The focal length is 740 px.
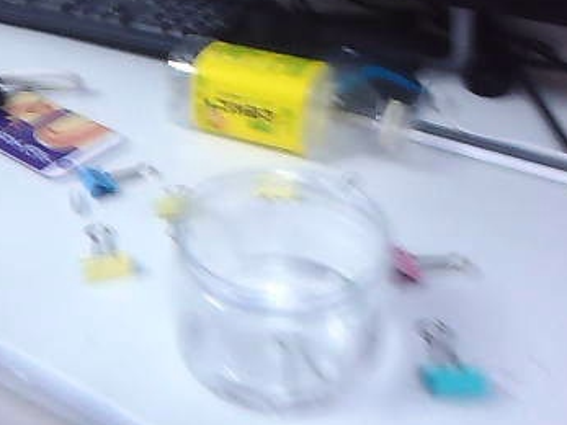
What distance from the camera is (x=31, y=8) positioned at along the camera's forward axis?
2.140ft

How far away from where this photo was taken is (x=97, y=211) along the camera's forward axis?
44.6 cm

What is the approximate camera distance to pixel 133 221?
44.1 cm

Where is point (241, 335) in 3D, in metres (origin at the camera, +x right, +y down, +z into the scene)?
(-0.021, 0.060, 0.366)

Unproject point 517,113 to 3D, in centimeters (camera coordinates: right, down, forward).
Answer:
(17.5, -7.5, 58.1)

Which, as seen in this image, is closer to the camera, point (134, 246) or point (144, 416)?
point (144, 416)

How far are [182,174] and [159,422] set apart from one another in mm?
199

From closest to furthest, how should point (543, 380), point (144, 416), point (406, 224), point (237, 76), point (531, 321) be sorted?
1. point (144, 416)
2. point (543, 380)
3. point (531, 321)
4. point (406, 224)
5. point (237, 76)

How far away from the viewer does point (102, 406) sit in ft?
1.087

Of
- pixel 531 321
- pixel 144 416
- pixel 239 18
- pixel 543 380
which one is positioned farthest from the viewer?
pixel 239 18

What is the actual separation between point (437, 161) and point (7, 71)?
1.149ft

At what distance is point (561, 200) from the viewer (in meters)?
0.490

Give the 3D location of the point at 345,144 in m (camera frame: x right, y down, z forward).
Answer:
(0.043, -0.048, 0.527)

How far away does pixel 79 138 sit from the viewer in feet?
1.666

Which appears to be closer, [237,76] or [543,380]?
[543,380]

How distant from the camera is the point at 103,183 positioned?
0.460 metres

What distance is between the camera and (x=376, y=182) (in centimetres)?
49.5

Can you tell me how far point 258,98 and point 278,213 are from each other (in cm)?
10.2

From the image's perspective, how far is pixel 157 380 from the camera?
1.128 feet

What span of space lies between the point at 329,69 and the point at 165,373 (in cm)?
25.1

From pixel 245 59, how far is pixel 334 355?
22.7 cm

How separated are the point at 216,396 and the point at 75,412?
71mm

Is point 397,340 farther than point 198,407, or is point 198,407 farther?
point 397,340
